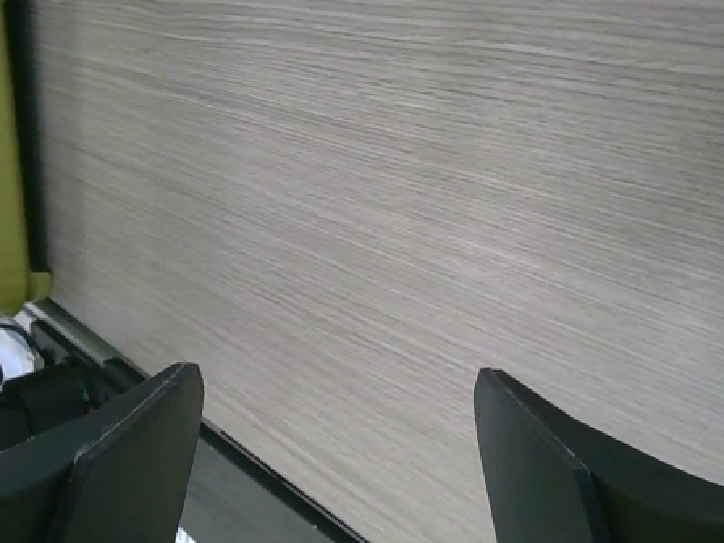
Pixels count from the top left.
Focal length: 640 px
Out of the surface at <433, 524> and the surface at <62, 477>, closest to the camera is the surface at <62, 477>.
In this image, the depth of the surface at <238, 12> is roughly thirty-five centimetres.
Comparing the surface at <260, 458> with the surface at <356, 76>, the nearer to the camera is the surface at <356, 76>.
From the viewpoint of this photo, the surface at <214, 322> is forty-three centimetres away.
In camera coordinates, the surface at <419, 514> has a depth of thirty-four centimetres.
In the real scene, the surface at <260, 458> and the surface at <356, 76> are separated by twenty-six centimetres, point to point.
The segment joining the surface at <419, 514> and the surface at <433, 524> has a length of one centimetre.
